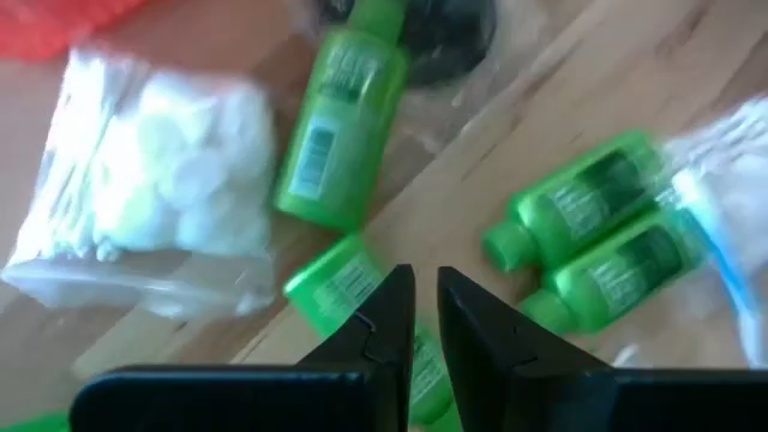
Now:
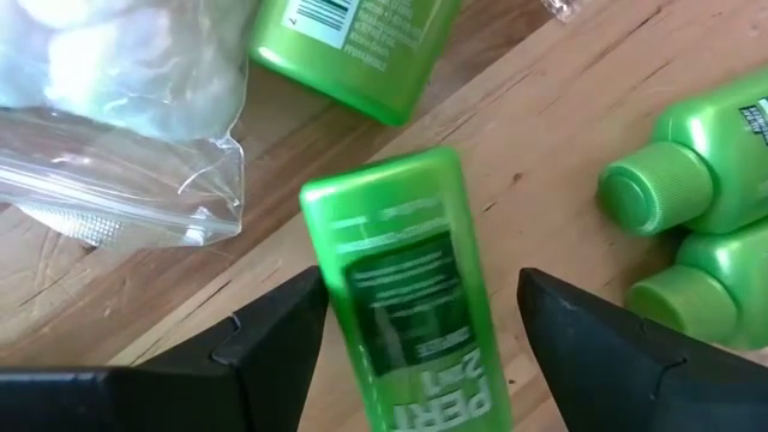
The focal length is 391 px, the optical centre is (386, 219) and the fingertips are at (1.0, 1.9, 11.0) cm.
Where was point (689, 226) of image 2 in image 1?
[537, 265]
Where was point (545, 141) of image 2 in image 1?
[446, 223]
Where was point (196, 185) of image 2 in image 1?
[244, 279]
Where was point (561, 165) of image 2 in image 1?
[458, 236]
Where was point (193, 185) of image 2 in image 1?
[243, 279]
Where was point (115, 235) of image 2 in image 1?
[199, 313]
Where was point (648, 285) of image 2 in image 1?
[523, 304]
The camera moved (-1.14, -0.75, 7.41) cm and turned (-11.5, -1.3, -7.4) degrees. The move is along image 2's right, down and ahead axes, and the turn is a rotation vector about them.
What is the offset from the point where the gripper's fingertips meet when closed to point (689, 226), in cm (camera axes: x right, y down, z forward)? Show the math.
In image 1: (537, 265)
Lens distortion: small
Without the rotation = (537, 265) rotated by (11.5, 1.3, 7.4) degrees = (544, 206)
Parallax in x = 544 - 689 = -145 px
Pixels from centre = 544 - 386 = 158 px
Depth = (focal length * move right - pixels from centre * move ahead) / parallax = (391 * (-1.14) - 158 * 7.41) / (-145) = (-445.74 - 1170.78) / (-145) = -1616.52 / (-145) = 11.1 cm
Right of the camera = (x - centre x) * depth / focal length = (689 - 386) * 11.1 / 391 = 8.6 cm
Down from the camera = (y - centre y) * depth / focal length = (226 - 219) * 11.1 / 391 = 0.2 cm
From the fingertips = (right, down, depth) - fingertips = (8.6, 0.2, 11.1) - (1.0, 1.9, 11.0) = (7.6, -1.7, 0.1) cm
Between the fingers? no
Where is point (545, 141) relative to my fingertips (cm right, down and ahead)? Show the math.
In image 1: (446, 223)
Lens distortion: small
Without the rotation = (446, 223) rotated by (11.5, 1.3, 7.4) degrees = (460, 152)
Parallax in x = 460 - 545 = -85 px
Pixels from centre = 460 - 386 = 74 px
Depth = (focal length * move right - pixels from centre * move ahead) / parallax = (391 * (-1.14) - 74 * 7.41) / (-85) = (-445.74 - 548.34) / (-85) = -994.08 / (-85) = 11.7 cm
Right of the camera = (x - centre x) * depth / focal length = (545 - 386) * 11.7 / 391 = 4.8 cm
Down from the camera = (y - centre y) * depth / focal length = (141 - 219) * 11.7 / 391 = -2.3 cm
From the fingertips = (right, down, depth) - fingertips = (4.8, -2.3, 11.7) - (1.0, 1.9, 11.0) = (3.8, -4.2, 0.7) cm
Between the fingers? no
